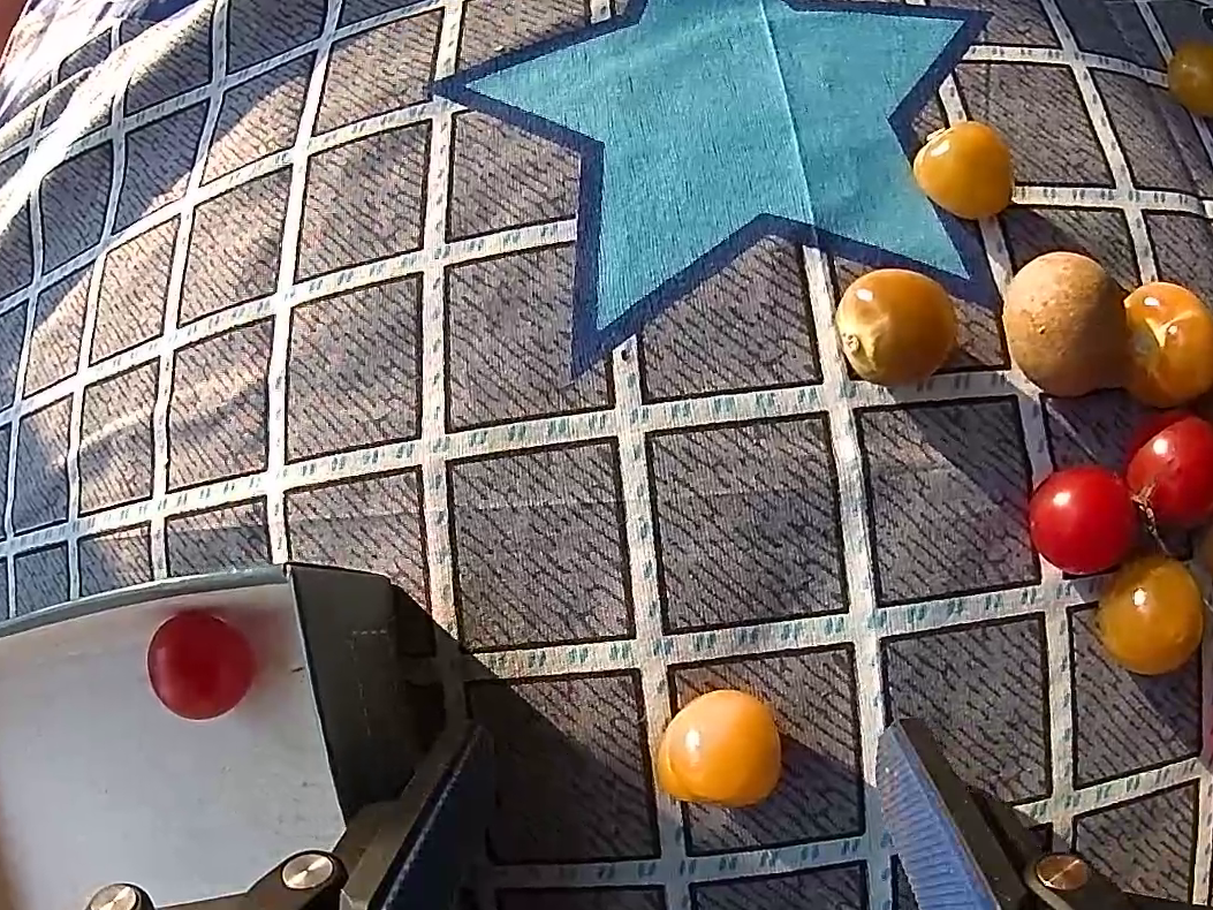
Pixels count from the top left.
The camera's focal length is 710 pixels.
* **the brown fruit at pixel column 1066, row 321 depth:** 107 mm
* **the orange tomato at pixel column 720, row 748 real width:** 20 mm
* **distance from the brown fruit at pixel column 1066, row 321 to the blue star at pixel column 726, row 114:** 85 mm
